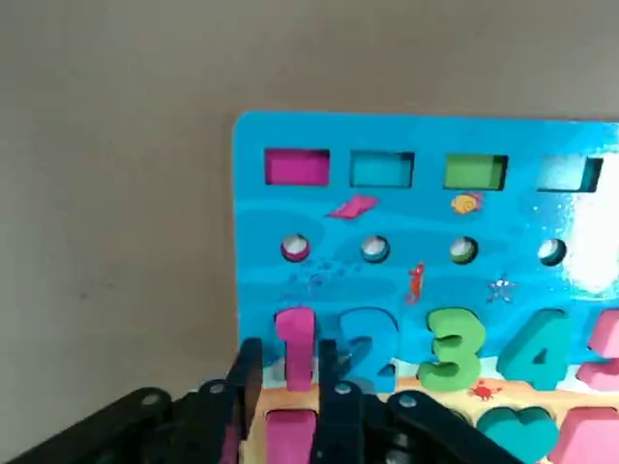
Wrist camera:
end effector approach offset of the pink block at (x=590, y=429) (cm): 2.3
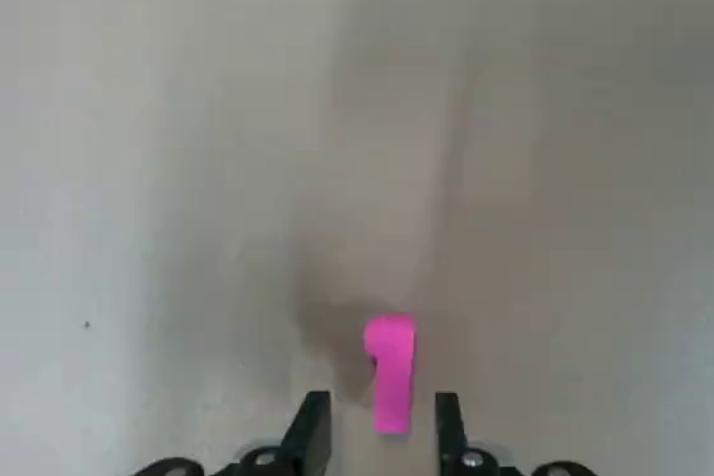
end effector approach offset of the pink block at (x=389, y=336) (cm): 0.7
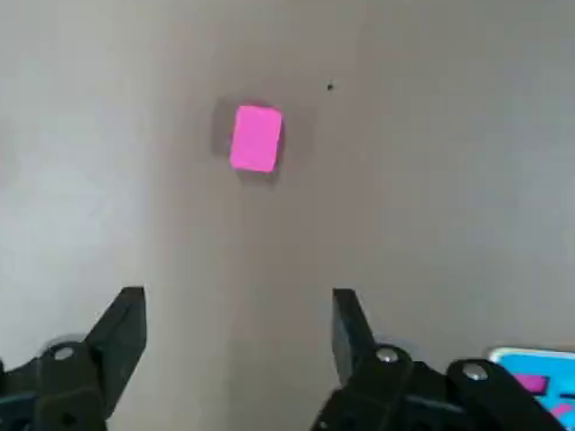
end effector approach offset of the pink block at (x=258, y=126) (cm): 8.5
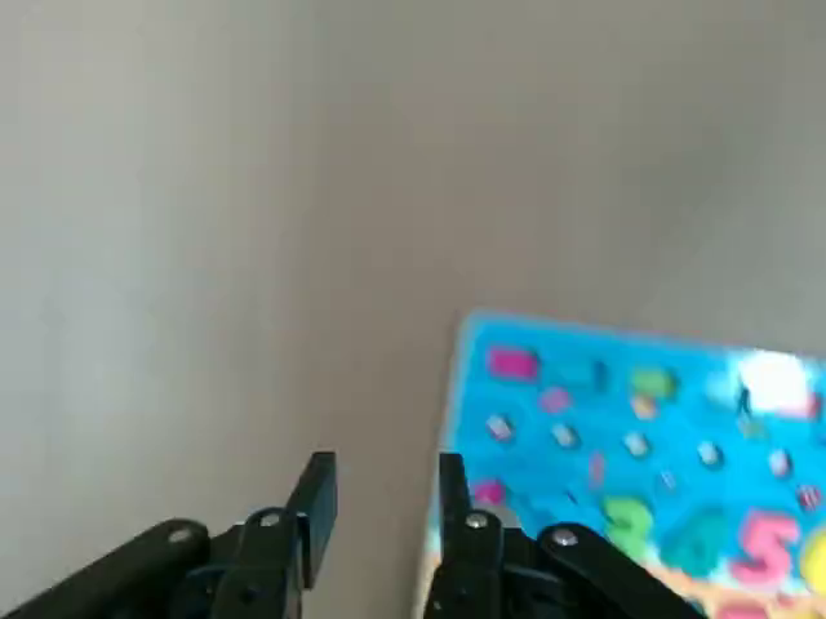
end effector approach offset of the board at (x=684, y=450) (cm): 9.8
